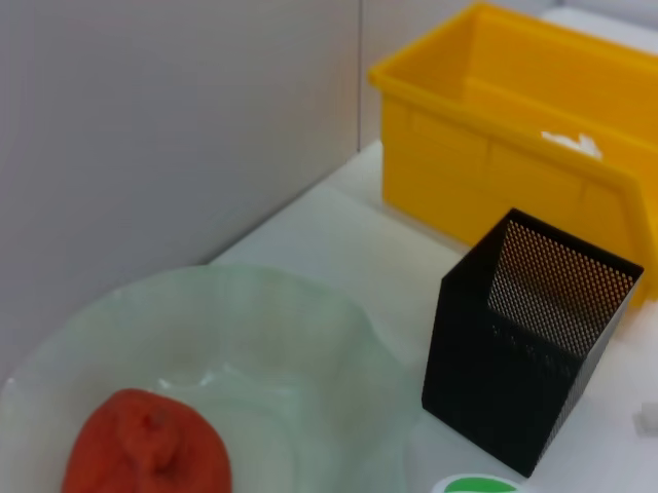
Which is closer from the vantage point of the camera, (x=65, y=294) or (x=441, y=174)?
(x=65, y=294)

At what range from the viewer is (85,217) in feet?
1.190

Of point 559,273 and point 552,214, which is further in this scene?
point 552,214

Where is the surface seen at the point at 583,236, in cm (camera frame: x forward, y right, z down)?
(39.0, 16.2, -0.8)

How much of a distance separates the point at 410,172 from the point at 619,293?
0.186 metres

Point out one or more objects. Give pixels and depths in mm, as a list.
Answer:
- trash can (514,133): 382 mm
- orange (145,452): 286 mm
- pen holder (529,349): 290 mm
- plate (266,338): 390 mm

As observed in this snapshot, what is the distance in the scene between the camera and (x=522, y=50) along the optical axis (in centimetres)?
49.1

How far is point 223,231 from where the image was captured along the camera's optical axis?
46.8 centimetres

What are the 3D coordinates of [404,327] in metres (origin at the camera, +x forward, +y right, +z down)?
(0.424, 0.056, 0.053)

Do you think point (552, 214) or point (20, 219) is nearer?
point (20, 219)

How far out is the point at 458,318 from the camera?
309mm

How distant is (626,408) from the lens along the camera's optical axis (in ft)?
1.235

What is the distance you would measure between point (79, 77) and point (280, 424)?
0.220 metres

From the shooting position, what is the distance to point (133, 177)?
1.235 ft

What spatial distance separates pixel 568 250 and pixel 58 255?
28.1 cm

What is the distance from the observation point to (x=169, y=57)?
35.7 cm

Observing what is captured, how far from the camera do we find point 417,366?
1.316 feet

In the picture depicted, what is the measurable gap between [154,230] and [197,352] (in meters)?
0.086
